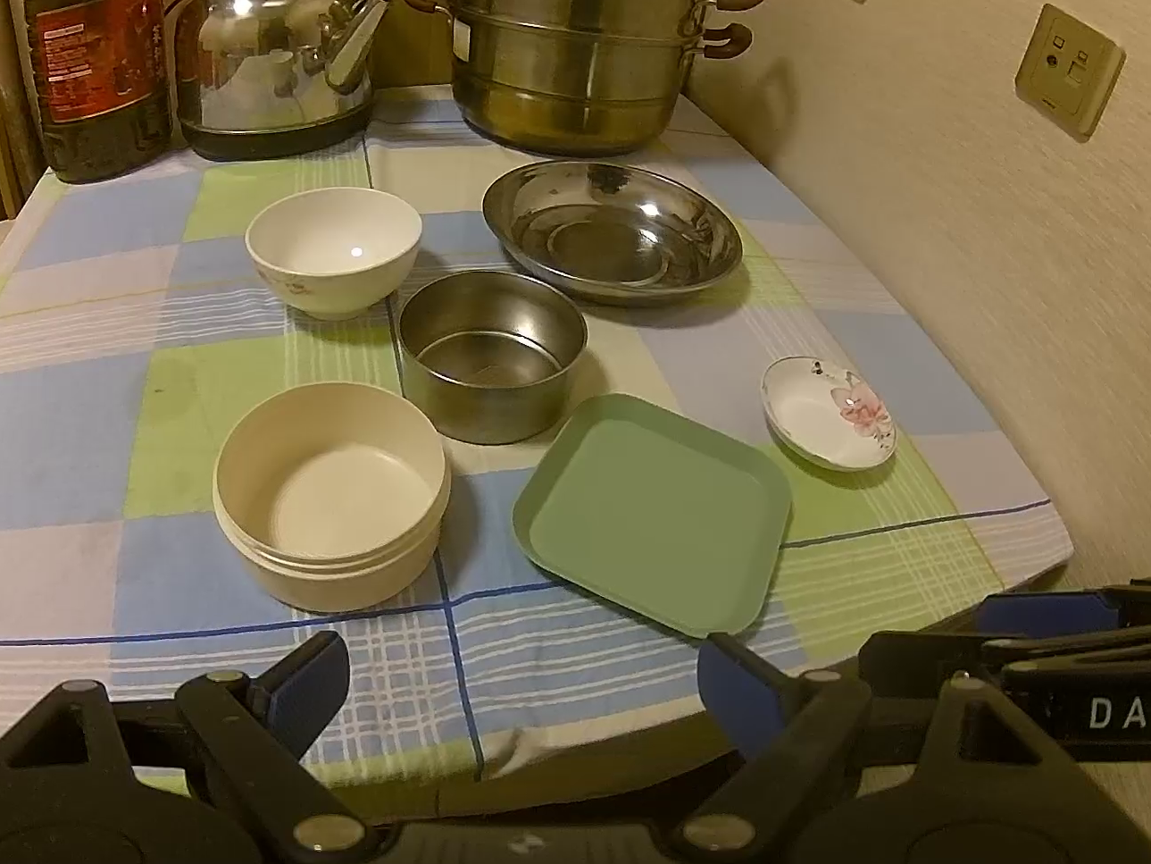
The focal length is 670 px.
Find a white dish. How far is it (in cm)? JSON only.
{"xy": [821, 407], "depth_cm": 44.1}
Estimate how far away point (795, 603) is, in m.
0.340
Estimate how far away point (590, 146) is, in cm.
63.5
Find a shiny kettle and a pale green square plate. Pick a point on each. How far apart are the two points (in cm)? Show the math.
Shiny kettle: at (276, 33), depth: about 51.3 cm
Pale green square plate: at (648, 508), depth: about 36.9 cm
Gap in the image plane: about 55.3 cm
Depth gap = 51.3 - 36.9 = 14.4 cm
Total distance = sqrt(gap in the image plane^2 + depth gap^2) = sqrt(55.3^2 + 14.4^2) = 57.1 cm
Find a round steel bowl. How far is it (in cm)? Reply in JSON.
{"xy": [613, 234], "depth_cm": 54.7}
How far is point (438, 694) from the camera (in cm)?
29.5
